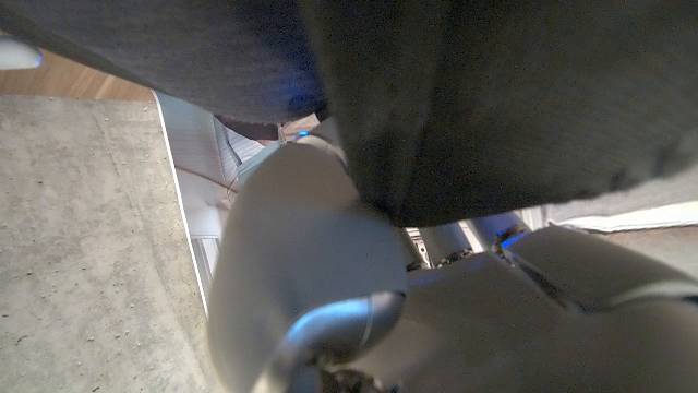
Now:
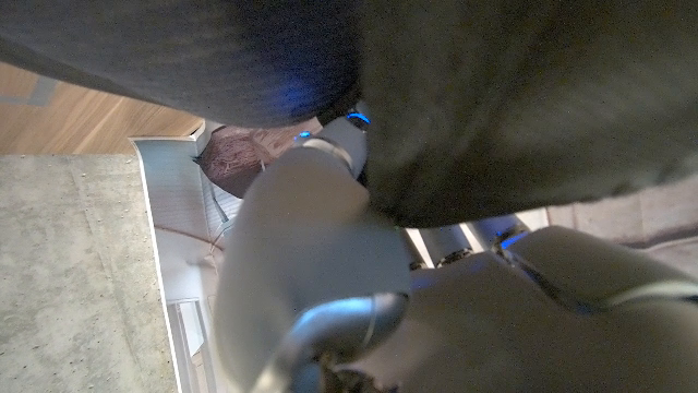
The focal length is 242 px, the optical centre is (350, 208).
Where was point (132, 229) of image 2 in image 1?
[154, 174]
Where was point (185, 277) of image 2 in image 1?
[206, 216]
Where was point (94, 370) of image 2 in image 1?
[133, 293]
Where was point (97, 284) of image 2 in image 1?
[128, 220]
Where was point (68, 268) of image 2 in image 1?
[102, 204]
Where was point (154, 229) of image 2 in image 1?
[175, 171]
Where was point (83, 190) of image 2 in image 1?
[107, 134]
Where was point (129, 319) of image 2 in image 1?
[158, 253]
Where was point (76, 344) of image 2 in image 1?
[116, 270]
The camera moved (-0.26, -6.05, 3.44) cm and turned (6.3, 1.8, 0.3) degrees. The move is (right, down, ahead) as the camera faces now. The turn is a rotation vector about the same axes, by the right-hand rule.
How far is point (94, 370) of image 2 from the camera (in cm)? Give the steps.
Same point in image 1: (133, 293)
Lens distortion: small, but non-square pixels can throw off triangulation
Depth by eye ≈ 51.2 cm
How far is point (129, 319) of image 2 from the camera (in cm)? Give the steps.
Same point in image 1: (158, 253)
Lens distortion: small, but non-square pixels can throw off triangulation
Depth by eye ≈ 57.4 cm
